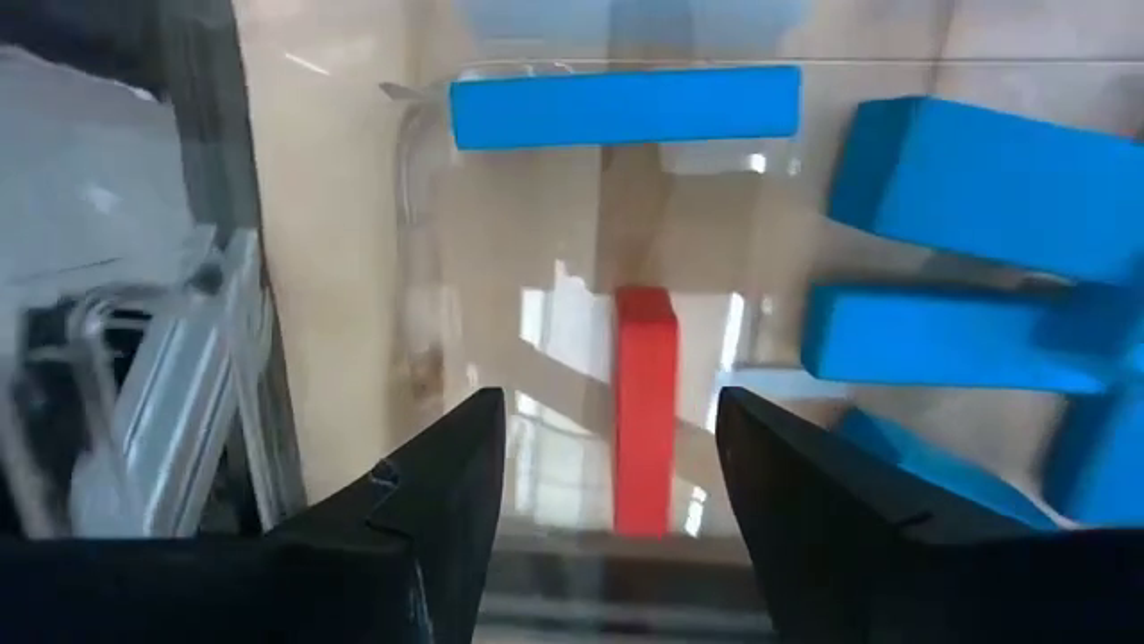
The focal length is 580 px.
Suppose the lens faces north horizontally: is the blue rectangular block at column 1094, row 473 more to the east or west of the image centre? east
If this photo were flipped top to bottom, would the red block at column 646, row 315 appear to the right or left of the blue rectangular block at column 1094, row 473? left
